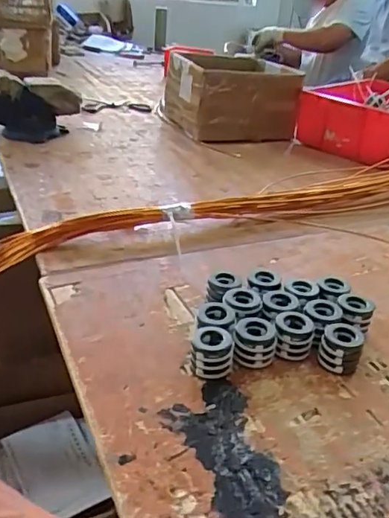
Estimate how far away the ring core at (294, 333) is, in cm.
61.9
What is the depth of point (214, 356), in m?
0.56
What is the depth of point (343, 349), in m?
0.58
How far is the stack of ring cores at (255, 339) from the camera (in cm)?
59.8
